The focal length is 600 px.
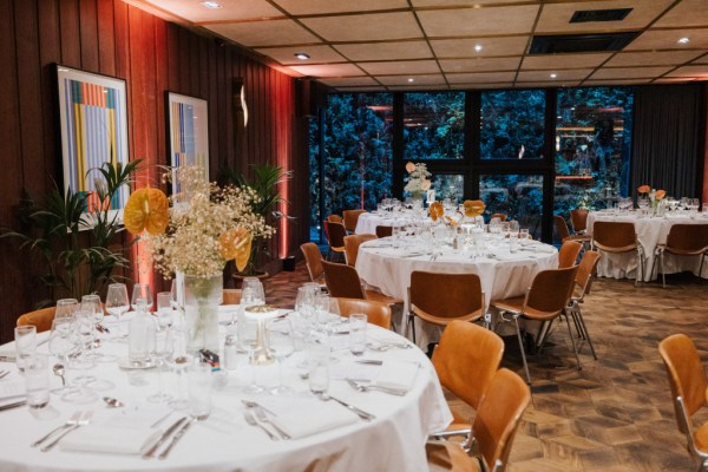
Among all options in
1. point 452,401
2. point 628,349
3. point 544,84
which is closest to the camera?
point 452,401

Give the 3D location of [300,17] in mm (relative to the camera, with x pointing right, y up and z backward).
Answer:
(-519, 2114, -5766)

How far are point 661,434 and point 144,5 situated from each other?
525 centimetres

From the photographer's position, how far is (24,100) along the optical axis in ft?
13.3

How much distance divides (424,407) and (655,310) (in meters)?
5.58

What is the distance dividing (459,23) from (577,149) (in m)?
5.79

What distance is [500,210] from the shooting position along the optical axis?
11344 mm

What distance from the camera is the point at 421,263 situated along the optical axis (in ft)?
15.4

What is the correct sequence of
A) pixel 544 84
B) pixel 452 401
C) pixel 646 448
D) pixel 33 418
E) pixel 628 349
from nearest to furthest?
1. pixel 33 418
2. pixel 646 448
3. pixel 452 401
4. pixel 628 349
5. pixel 544 84

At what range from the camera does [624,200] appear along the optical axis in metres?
9.88

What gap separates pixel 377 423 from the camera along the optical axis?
1.78m

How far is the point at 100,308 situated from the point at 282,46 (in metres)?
5.14

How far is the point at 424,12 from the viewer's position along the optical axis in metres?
5.59

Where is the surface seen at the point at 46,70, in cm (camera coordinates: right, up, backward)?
(-219, 118, -425)

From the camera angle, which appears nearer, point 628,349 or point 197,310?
point 197,310

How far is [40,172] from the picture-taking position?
423 cm

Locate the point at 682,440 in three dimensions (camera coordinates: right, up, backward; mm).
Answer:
(1938, -1208, -3521)

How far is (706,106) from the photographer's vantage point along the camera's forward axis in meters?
10.2

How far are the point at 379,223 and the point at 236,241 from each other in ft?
20.1

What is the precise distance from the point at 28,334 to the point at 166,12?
4401 millimetres

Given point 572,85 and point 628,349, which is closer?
point 628,349

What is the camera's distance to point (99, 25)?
4.86 m

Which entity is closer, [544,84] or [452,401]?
[452,401]
